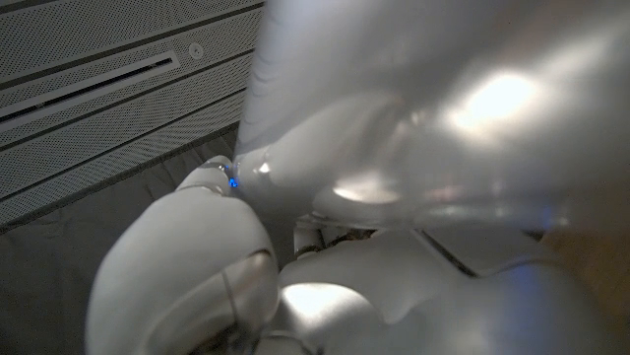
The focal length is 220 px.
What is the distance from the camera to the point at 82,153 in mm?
1216

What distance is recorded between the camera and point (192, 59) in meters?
1.26

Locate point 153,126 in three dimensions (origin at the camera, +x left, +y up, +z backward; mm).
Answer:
(948, 313, -1322)

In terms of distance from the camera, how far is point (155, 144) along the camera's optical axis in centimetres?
137.0

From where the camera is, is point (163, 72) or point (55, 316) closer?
point (55, 316)

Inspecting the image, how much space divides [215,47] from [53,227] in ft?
3.61

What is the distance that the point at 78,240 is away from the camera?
562 millimetres

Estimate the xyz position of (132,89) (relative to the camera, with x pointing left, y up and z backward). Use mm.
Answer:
(962, 467, -1185)

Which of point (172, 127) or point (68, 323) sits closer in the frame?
point (68, 323)

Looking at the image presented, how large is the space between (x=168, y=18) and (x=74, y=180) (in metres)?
1.00

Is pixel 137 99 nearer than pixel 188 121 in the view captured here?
Yes

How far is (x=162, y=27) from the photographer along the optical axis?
1.12 meters

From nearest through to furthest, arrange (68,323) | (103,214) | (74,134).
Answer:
(68,323)
(103,214)
(74,134)

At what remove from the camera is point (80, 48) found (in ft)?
3.32

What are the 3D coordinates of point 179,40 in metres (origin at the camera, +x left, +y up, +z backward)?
(0.704, 0.705, -1.182)

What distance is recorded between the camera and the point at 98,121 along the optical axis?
1184 mm

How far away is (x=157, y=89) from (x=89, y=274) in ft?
3.47

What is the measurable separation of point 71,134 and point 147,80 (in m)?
0.46

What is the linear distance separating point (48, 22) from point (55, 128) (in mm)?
451

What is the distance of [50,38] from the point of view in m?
0.95

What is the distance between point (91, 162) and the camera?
1.25 meters

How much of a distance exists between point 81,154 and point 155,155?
33.5 cm

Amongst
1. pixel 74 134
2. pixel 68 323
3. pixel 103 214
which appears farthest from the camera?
pixel 74 134
